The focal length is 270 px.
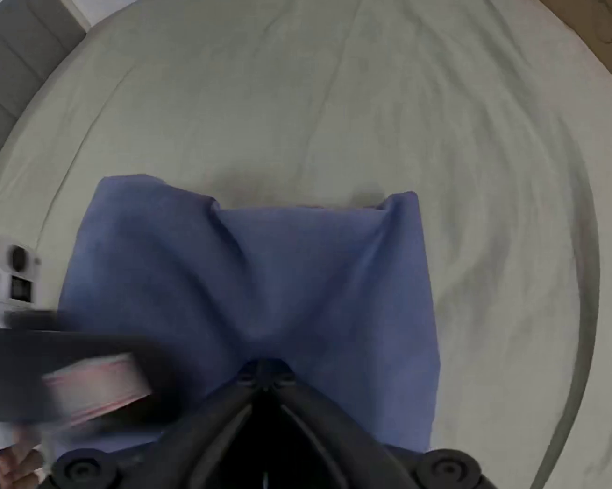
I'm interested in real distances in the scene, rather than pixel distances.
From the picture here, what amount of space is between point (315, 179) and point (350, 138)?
4.0 cm

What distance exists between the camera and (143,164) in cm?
18.5

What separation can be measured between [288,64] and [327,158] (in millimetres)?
116

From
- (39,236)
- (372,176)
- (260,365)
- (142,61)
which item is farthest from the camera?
(142,61)

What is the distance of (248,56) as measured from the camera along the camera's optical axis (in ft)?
0.709

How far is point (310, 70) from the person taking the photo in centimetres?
19.6

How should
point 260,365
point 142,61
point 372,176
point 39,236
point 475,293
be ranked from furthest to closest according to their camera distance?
point 142,61 → point 39,236 → point 372,176 → point 475,293 → point 260,365

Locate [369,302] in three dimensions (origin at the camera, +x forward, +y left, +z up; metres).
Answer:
(0.128, -0.032, -0.028)

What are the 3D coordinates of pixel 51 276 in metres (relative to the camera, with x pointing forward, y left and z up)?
(0.163, 0.228, -0.028)

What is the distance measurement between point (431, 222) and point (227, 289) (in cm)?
11.8

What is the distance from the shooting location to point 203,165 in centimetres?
17.4

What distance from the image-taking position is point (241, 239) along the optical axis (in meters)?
0.134

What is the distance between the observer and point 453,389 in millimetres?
112

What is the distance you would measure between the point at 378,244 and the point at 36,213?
0.354 m

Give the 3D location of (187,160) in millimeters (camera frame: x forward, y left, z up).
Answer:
(178, 86, 64)

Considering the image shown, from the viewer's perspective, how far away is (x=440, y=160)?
15.4cm

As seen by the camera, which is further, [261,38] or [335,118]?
[261,38]

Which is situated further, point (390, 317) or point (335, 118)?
point (335, 118)

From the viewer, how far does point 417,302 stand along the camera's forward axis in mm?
123

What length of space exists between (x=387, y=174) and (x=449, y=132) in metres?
0.064

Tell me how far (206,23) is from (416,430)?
0.476 metres

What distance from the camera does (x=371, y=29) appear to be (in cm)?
21.4
